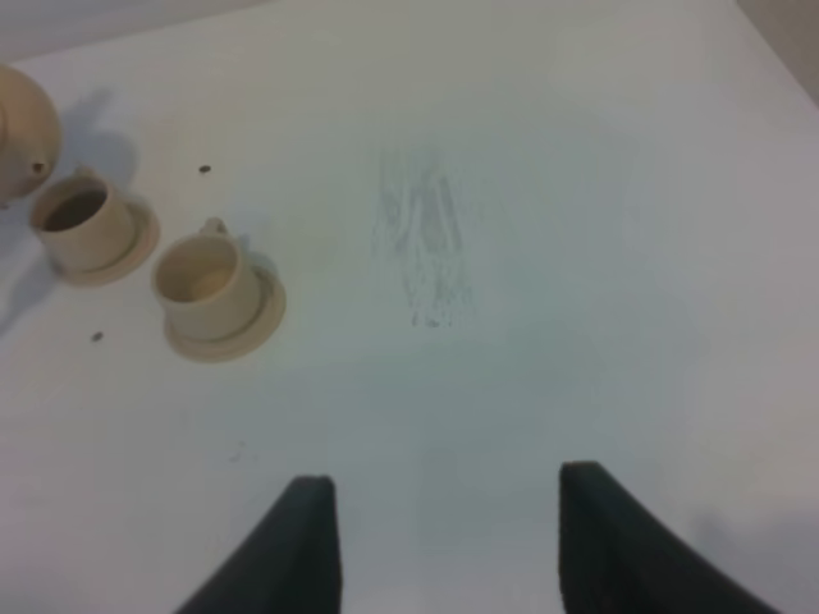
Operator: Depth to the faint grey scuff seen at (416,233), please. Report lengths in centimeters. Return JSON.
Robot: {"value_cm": 51.6}
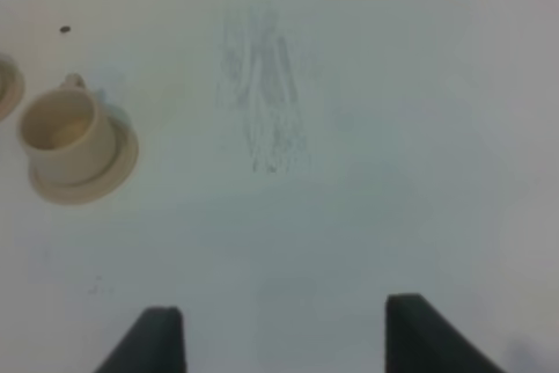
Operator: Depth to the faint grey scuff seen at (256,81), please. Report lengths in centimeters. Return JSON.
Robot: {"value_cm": 52.0}
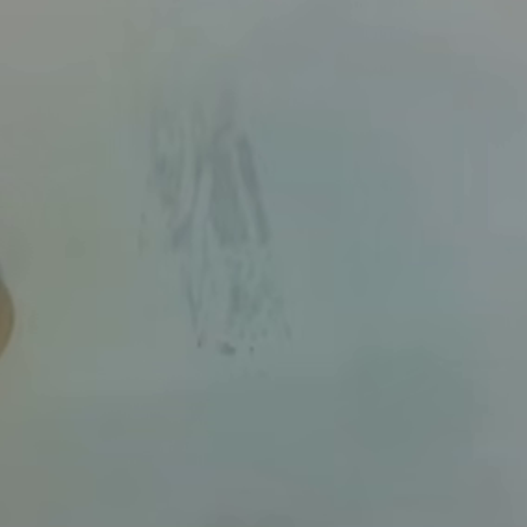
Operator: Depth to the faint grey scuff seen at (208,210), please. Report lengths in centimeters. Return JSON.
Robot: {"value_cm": 52.0}
